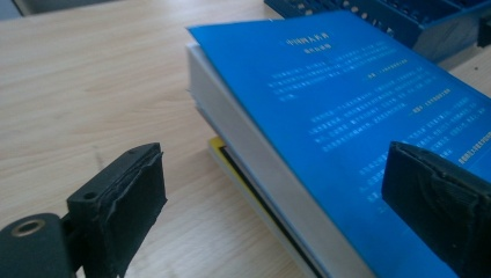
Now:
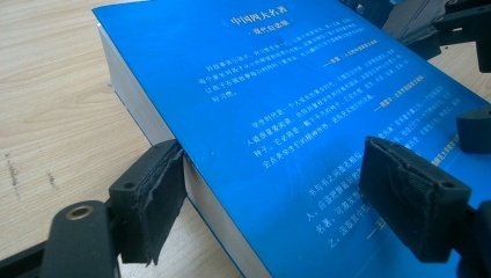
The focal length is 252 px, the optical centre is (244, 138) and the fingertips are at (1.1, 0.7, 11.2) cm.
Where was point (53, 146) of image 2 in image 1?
[129, 142]
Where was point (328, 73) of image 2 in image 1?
[367, 85]
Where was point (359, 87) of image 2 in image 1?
[394, 97]
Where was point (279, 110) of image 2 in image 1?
[330, 111]
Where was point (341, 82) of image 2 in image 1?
[378, 93]
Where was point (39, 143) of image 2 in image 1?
[118, 138]
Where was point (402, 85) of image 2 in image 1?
[431, 96]
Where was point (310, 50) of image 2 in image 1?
[350, 67]
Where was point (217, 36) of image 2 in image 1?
[276, 54]
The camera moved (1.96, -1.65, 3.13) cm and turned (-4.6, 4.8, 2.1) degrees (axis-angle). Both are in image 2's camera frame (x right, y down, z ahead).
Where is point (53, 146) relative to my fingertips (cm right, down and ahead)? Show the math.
Same point in image 1: (129, 142)
Lens distortion: small
With the camera's turn undone = (129, 142) rotated by (4.6, -4.8, -2.1) degrees = (102, 126)
Disparity in x = 102 - 53 = 49 px
Pixels from centre = 102 - 244 = -142 px
Depth = (focal length × move right - pixels from centre × move ahead) / disparity = (252 × 1.96 - (-142) × 3.13) / 49 = (493.92 - (-444.46)) / 49 = 938.38 / 49 = 19.2 cm
Right of the camera ≈ -14.8 cm
Down from the camera ≈ 0.6 cm
Offset = (right, down, depth) - fingertips = (-14.8, 0.6, 19.2) - (1.1, 0.7, 11.2) = (-15.9, -0.1, 8.0) cm
Would the fingertips close on that exact spot? no
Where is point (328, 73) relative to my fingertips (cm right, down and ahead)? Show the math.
Same point in image 1: (367, 85)
Lens distortion: small
With the camera's turn undone = (367, 85) rotated by (4.6, -4.8, -2.1) degrees = (342, 62)
Disparity in x = 342 - 328 = 14 px
Pixels from centre = 342 - 244 = 98 px
Depth = (focal length × move right - pixels from centre × move ahead) / disparity = (252 × 1.96 - 98 × 3.13) / 14 = (493.92 - 306.74) / 14 = 187.18 / 14 = 13.4 cm
Right of the camera = (x - centre x) × depth / focal length = (328 - 244) × 13.4 / 252 = 4.5 cm
Down from the camera = (y - centre y) × depth / focal length = (73 - 138) × 13.4 / 252 = -3.5 cm
Offset = (right, down, depth) - fingertips = (4.5, -3.5, 13.4) - (1.1, 0.7, 11.2) = (3.4, -4.2, 2.2) cm
Would the fingertips close on that exact spot? no
